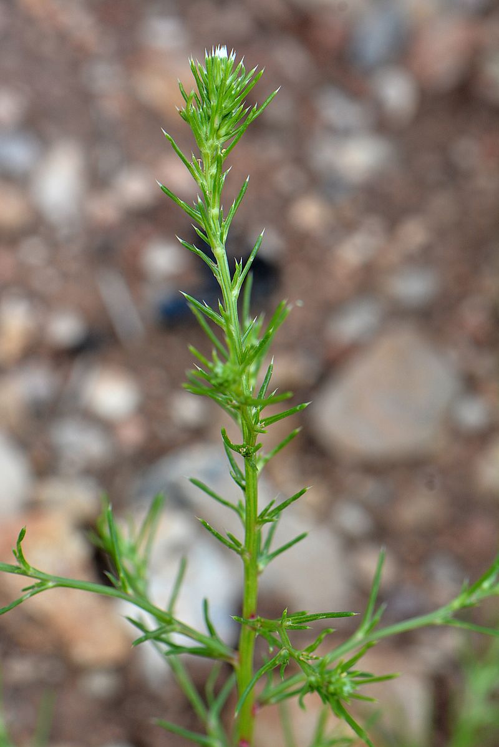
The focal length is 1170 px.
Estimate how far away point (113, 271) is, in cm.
37.7
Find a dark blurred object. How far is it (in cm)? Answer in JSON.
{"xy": [211, 288], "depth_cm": 36.9}
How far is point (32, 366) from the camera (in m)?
0.350
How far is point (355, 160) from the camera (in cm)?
42.2
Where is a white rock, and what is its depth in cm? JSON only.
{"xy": [387, 401], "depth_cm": 35.5}
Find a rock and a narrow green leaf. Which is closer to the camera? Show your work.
Rock: pixel (195, 584), depth ≈ 29.3 cm
Narrow green leaf: pixel (373, 592), depth ≈ 20.6 cm
Compare the depths: 20.6 < 29.3
Closer: narrow green leaf
